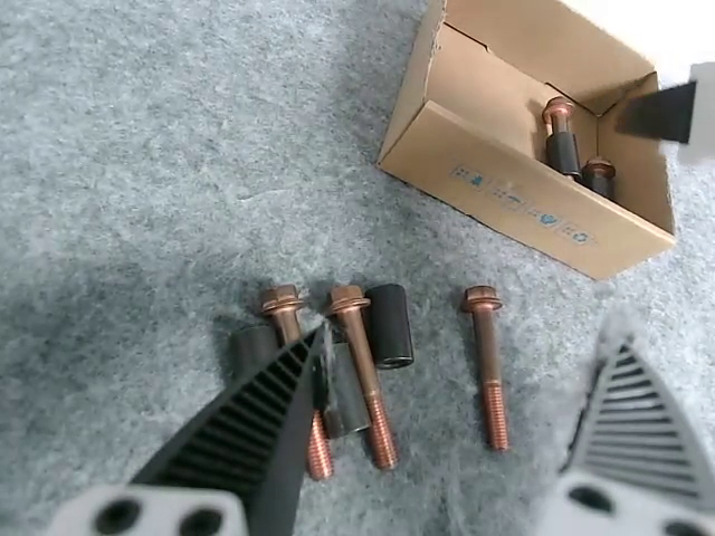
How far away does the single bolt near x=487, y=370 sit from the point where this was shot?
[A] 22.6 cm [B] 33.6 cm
[A]
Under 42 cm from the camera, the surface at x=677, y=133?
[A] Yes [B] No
[A]
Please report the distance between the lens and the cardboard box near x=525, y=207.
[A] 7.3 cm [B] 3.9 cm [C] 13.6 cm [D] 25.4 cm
[D]
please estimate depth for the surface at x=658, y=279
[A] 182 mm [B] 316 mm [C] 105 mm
[B]
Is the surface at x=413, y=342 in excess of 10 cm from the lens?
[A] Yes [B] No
[A]
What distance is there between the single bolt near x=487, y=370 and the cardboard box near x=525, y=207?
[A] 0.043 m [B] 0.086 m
[B]
